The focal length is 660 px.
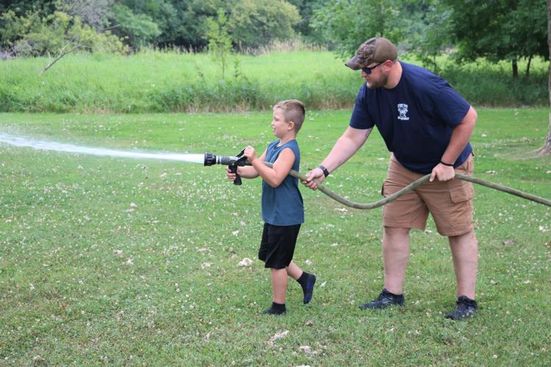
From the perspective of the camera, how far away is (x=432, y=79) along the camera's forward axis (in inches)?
198

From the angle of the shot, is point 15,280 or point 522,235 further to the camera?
point 522,235

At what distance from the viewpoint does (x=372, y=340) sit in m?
4.95

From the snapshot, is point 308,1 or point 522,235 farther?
point 308,1

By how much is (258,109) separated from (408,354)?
62.2 feet

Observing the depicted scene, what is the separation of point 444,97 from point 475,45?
871 inches

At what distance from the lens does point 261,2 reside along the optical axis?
167 ft

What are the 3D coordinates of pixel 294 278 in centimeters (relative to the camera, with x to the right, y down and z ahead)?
(17, 82, 570)

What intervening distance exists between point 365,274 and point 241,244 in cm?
167

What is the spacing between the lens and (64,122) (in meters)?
18.8

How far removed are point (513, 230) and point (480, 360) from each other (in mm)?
3883

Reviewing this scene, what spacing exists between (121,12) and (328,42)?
17721 millimetres

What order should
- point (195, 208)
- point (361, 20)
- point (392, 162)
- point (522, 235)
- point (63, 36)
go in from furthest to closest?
point (63, 36)
point (361, 20)
point (195, 208)
point (522, 235)
point (392, 162)

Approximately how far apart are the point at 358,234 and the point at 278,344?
3.40m

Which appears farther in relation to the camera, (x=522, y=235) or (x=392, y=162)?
(x=522, y=235)

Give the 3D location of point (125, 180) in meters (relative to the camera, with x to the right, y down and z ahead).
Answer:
(-2.56, -0.04, 11.34)

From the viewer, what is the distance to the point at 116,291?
600cm

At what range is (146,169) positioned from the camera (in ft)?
41.2

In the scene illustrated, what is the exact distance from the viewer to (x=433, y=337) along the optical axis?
4.99 m

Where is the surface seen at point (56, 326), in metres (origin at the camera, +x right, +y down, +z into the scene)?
(-1.73, 1.12, 5.21)

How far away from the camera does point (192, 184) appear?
36.2 ft

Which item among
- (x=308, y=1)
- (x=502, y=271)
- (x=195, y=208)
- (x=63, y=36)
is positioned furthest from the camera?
(x=308, y=1)

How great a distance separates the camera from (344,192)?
34.7ft
